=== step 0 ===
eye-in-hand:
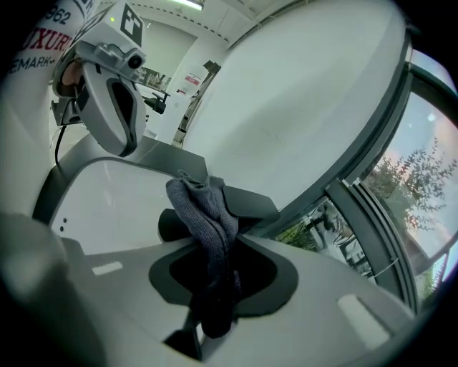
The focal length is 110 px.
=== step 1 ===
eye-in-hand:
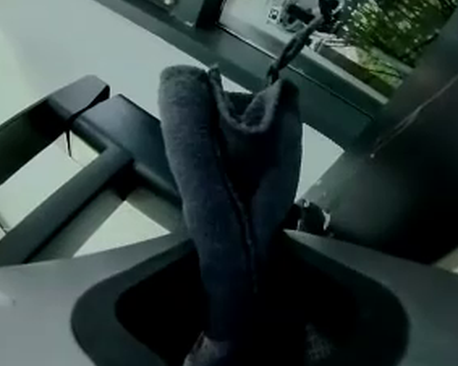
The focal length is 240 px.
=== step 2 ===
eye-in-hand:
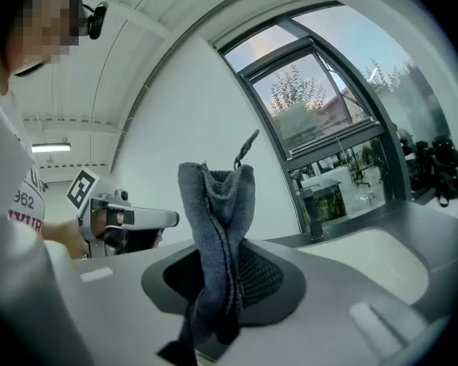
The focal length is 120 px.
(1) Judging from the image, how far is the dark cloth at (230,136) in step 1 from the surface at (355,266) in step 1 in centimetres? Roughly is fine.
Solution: 6
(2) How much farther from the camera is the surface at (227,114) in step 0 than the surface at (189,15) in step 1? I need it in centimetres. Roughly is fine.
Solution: 17
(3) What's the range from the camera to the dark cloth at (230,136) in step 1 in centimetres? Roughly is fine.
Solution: 9
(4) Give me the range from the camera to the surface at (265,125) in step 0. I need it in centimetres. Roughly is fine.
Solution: 30
